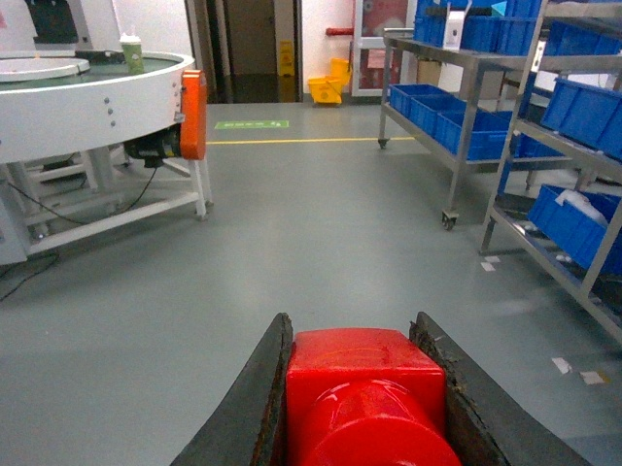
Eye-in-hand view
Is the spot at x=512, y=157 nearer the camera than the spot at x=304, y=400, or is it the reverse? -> the spot at x=304, y=400
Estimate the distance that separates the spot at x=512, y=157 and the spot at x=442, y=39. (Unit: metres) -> 1.13 metres
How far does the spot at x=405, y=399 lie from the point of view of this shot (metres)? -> 0.07 metres
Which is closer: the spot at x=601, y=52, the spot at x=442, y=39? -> the spot at x=601, y=52
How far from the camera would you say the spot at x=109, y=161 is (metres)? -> 2.26 metres
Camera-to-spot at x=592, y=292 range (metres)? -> 1.37 metres
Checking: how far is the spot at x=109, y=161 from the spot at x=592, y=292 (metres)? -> 2.43 metres
